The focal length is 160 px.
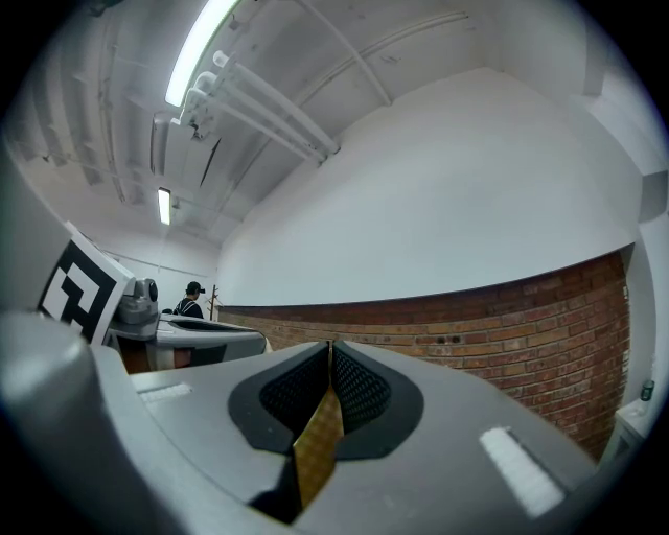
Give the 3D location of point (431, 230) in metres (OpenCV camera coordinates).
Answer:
(0.452, -0.157, 0.661)

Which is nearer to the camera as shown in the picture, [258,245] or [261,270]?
[261,270]

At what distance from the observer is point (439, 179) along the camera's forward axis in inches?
26.16

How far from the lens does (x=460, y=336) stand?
0.580 m

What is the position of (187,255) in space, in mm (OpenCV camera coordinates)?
(-3555, -206, 3008)

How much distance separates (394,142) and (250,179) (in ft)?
6.246

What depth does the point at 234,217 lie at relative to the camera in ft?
8.758

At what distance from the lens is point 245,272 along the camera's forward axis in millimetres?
2050

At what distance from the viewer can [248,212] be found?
2.572m

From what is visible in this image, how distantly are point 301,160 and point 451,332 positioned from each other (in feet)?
6.991

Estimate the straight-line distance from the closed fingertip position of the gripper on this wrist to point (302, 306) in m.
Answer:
1.175

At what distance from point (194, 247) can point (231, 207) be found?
1.912 meters

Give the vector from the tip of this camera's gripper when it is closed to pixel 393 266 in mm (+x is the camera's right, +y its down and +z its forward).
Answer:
(300, -38, 644)

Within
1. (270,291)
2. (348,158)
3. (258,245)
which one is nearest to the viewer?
(348,158)

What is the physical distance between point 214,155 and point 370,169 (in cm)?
203.6

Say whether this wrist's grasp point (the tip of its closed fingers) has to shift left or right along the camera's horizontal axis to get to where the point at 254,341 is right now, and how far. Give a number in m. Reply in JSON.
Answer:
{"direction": "left", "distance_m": 0.069}

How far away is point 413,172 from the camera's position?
766mm

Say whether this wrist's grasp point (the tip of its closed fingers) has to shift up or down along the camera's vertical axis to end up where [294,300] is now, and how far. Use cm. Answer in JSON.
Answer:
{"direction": "down", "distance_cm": 23.3}

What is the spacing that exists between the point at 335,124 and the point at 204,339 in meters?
1.870

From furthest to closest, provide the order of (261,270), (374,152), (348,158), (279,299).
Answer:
(261,270), (279,299), (348,158), (374,152)

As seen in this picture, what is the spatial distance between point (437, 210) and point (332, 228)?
0.663m

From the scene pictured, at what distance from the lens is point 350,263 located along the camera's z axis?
3.035 feet

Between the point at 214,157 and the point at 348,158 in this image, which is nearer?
the point at 348,158

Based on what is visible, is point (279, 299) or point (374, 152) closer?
point (374, 152)

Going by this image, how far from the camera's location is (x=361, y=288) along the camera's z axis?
0.845 meters

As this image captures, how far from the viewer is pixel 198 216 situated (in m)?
2.636

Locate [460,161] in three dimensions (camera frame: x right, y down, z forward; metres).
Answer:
(0.650, -0.529, 0.597)
